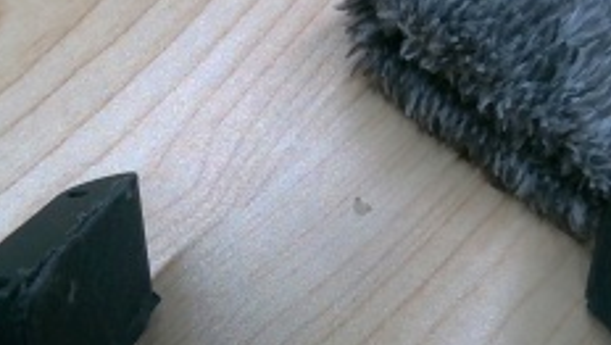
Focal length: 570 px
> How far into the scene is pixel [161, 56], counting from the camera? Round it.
5 inches
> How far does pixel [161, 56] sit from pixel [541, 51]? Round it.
3 inches
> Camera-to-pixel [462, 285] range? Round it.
4 inches
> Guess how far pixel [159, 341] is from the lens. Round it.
4 inches
